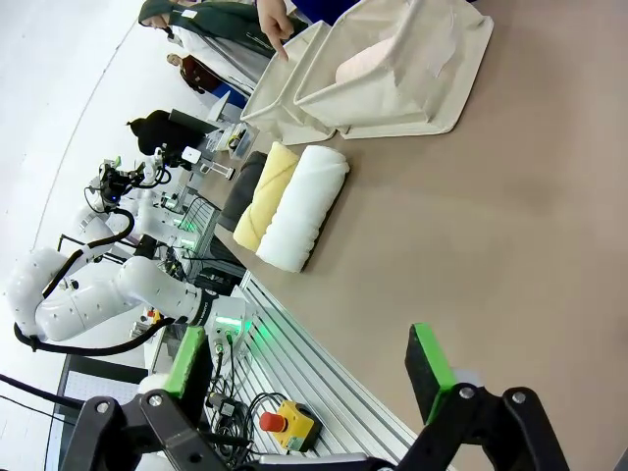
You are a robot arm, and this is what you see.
pixel (x=36, y=168) depth (from camera) - 395.1 cm
pixel (x=251, y=182) ↔ pixel (x=351, y=313) distance - 50.6 cm
measured depth of pixel (x=351, y=313) - 45.0 cm
estimated depth of pixel (x=399, y=278) - 40.3 cm
pixel (x=251, y=182) z-depth - 84.8 cm
distance camera to pixel (x=52, y=180) - 411.8 cm
pixel (x=52, y=180) → pixel (x=399, y=278) length - 548.6 cm
spatial distance pixel (x=36, y=168) to pixel (x=567, y=77) - 573.9 cm
